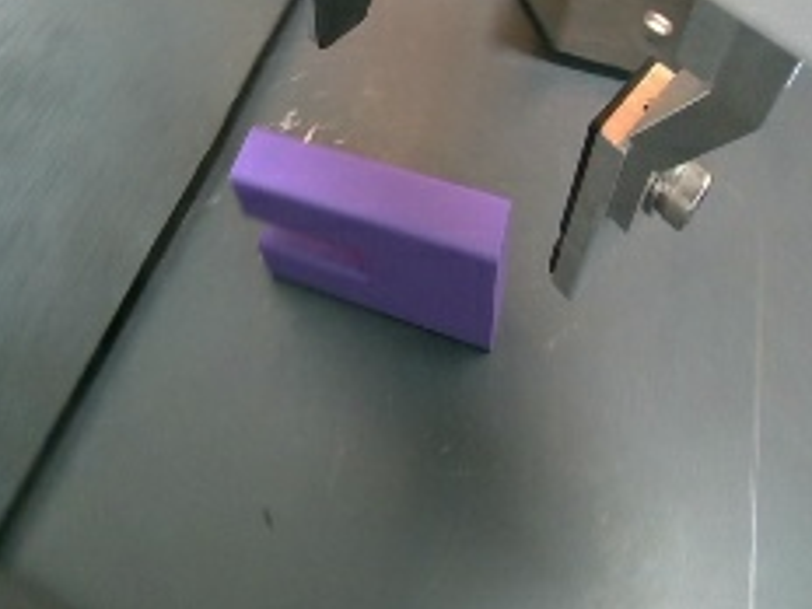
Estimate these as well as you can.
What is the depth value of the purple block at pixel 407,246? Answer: 188 millimeters
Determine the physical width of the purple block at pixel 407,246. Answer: 53 millimeters
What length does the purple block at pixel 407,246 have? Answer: 98 millimeters
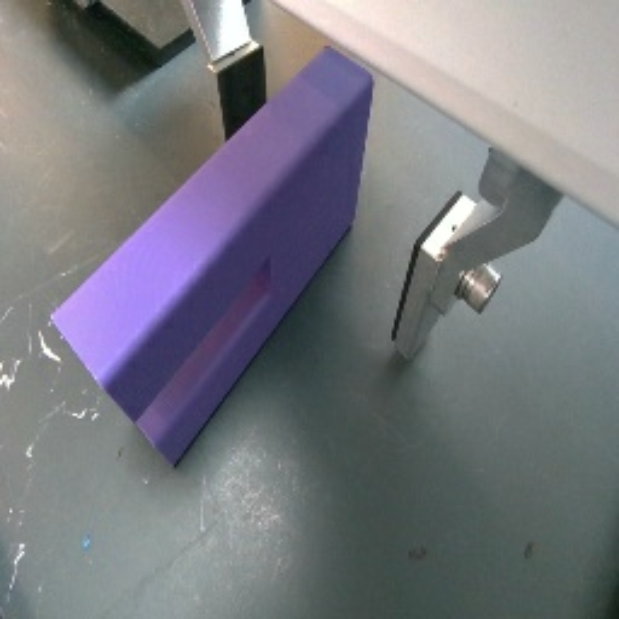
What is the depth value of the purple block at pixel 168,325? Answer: 85 millimeters
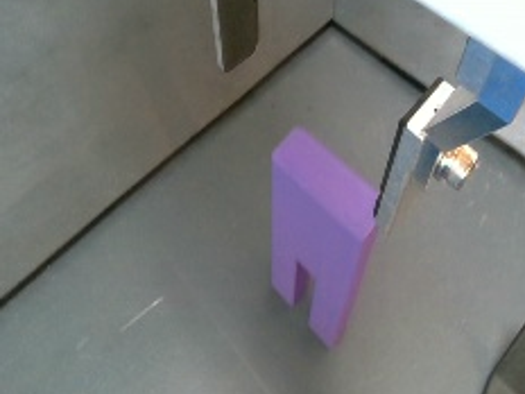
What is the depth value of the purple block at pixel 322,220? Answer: 161 millimeters
